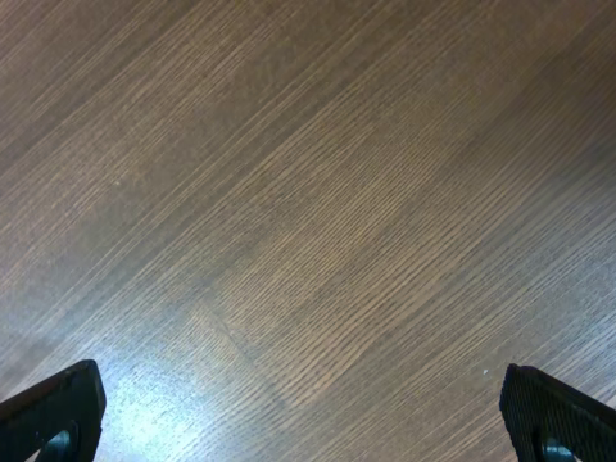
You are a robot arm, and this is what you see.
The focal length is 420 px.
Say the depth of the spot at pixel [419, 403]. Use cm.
It's about 26.8 cm away.

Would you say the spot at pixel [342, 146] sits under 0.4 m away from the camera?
Yes.

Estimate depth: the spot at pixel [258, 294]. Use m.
It's roughly 0.285 m from the lens.

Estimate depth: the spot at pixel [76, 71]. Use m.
0.312 m, roughly.

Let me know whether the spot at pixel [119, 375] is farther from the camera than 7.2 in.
Yes.

